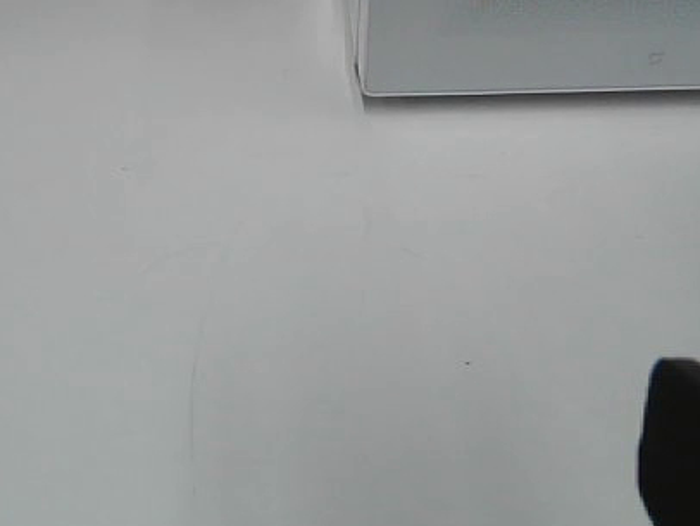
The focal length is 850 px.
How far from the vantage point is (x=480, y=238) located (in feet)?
1.546

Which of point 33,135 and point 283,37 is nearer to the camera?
point 33,135

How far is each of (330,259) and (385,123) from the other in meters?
0.115

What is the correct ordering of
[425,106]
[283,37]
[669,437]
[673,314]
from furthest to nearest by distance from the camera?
[283,37] > [425,106] > [673,314] > [669,437]

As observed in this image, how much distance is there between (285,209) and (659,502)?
0.374 metres

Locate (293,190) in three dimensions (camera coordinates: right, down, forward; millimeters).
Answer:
(-33, -42, 492)

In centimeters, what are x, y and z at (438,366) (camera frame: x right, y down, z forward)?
(4.3, 5.0, 41.8)

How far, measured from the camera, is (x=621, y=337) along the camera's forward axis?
0.432 m

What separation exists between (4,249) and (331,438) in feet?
0.691

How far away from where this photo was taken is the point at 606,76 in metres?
0.527

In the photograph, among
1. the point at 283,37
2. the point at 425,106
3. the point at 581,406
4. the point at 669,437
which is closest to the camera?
the point at 669,437

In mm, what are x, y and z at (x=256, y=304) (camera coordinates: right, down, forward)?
(-49, 21, 438)

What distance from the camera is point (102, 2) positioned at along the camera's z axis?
60.7 cm

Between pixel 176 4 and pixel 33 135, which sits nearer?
pixel 33 135

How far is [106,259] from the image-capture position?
17.88 inches

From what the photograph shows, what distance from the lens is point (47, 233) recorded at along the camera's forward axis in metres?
0.465

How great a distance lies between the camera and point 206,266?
0.453m

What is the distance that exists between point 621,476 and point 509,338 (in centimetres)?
8.2

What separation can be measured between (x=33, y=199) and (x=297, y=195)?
15.1 centimetres

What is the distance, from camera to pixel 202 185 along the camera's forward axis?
1.616 ft

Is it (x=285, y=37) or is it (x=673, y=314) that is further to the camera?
(x=285, y=37)

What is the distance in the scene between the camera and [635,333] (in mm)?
434

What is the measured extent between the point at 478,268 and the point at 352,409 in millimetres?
110
